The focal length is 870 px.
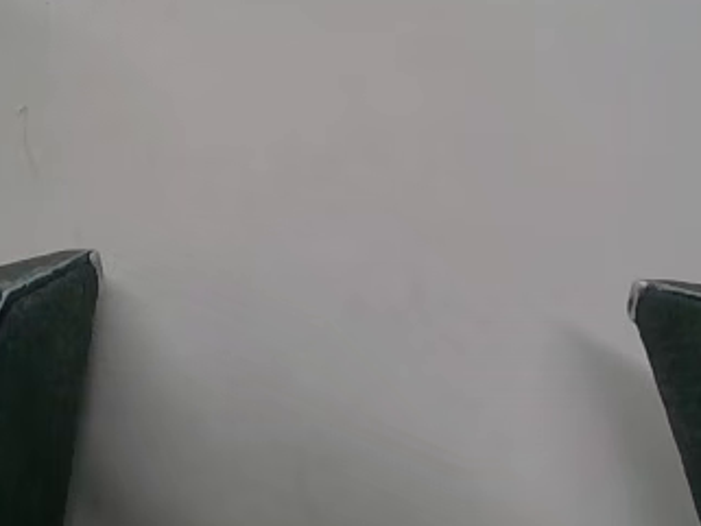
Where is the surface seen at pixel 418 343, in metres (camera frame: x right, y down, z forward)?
(0.009, 0.011, 0.113)

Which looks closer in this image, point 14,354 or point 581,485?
point 14,354

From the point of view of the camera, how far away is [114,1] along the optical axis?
13.2cm

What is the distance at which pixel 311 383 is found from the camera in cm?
10.6

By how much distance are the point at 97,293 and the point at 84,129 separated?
0.090 feet

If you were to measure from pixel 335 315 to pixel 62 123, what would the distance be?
0.046 m

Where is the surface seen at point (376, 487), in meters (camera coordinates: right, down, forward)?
(0.003, 0.026, 0.100)

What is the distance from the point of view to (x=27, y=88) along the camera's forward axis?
118 mm

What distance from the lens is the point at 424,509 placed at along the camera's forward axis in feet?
0.329

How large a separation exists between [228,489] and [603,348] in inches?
2.19

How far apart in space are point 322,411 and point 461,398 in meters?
0.018

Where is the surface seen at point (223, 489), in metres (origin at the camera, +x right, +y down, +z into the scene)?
(-0.014, 0.025, 0.095)

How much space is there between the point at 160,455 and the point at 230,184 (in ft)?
0.133

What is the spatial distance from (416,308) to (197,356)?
1.20 inches

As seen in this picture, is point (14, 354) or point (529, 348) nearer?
point (14, 354)

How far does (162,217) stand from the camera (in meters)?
0.114

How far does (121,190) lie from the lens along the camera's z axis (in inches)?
4.48

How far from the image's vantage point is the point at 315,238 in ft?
0.389

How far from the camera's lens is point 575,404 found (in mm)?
113

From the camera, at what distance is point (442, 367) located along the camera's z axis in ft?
0.368
